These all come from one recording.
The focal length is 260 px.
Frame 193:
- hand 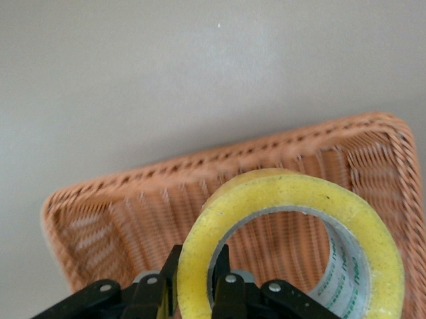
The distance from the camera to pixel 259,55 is 10 in.
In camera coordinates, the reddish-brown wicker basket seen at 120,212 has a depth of 12 in.
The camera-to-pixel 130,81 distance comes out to 11 in.
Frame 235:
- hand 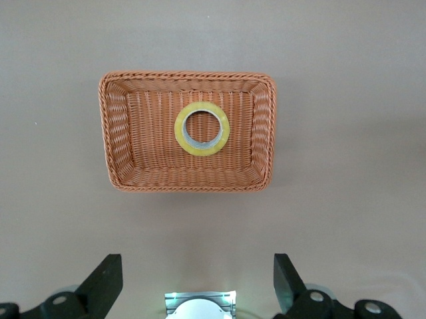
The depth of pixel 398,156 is 24 in.
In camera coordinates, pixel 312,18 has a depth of 21 in.
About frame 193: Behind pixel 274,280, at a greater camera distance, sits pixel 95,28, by 6 in.
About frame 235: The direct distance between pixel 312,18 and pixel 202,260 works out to 24 in.
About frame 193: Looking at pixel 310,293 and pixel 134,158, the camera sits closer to pixel 310,293.
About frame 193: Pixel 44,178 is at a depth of 12 in.
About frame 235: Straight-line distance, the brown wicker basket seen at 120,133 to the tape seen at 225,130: 9 in.
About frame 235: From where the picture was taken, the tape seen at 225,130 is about 21 in away.
